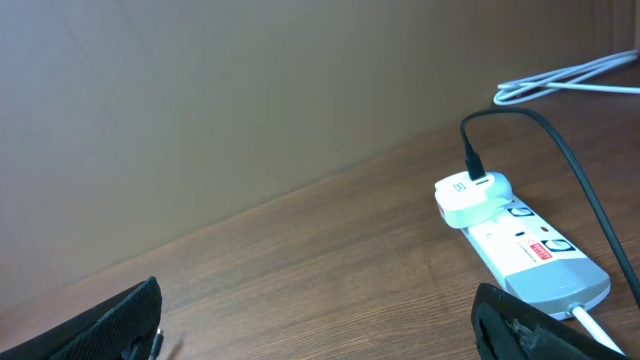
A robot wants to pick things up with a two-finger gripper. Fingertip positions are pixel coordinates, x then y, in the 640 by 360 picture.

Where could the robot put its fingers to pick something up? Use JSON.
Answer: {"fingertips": [[478, 273], [565, 229]]}

